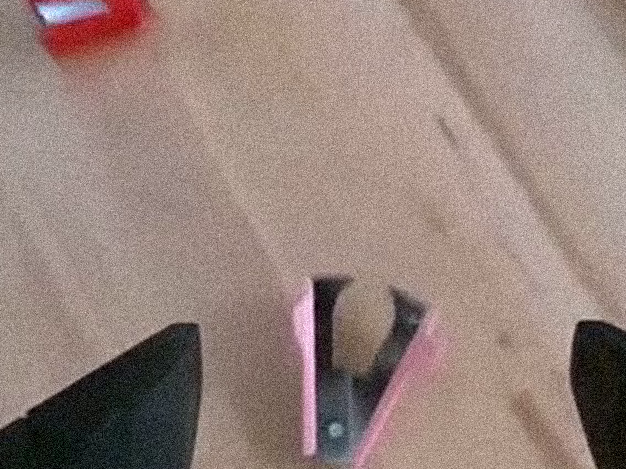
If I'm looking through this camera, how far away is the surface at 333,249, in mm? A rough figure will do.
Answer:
248 millimeters
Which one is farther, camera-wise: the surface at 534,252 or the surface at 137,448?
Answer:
the surface at 534,252
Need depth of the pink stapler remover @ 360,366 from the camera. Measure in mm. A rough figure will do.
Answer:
224 millimeters
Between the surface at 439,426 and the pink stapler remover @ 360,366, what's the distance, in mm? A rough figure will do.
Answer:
36 millimeters
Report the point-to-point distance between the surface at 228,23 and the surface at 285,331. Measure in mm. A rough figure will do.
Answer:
115 millimeters
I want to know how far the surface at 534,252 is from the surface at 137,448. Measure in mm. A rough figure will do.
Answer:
200 millimeters
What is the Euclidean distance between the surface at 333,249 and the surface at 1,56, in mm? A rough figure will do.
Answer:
137 millimeters
